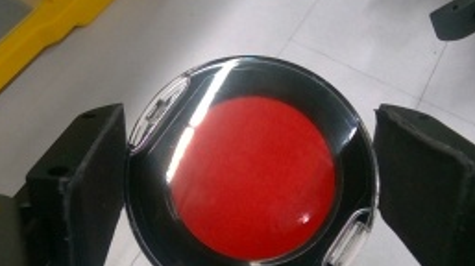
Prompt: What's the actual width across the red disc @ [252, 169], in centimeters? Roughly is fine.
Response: 4 centimeters

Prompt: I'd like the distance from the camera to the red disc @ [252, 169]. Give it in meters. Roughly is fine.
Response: 0.09 meters

